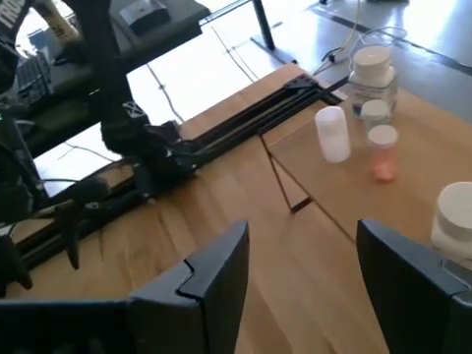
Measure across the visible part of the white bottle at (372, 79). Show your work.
True size ≈ 5.2 cm
Edge pixels: (349, 83), (395, 76)
Apparent size = √((395 - 349)² + (83 - 76)²) = 47 px
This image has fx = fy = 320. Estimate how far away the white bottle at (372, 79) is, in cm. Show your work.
Depth = focal length · true size / apparent size = 320 · 5.2 / 47 = 35.4 cm
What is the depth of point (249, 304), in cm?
45.1
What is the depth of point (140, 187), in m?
0.639
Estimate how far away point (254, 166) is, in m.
0.631
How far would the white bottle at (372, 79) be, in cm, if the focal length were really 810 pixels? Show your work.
Depth = focal length · true size / apparent size = 810 · 5.2 / 47 = 89.6 cm
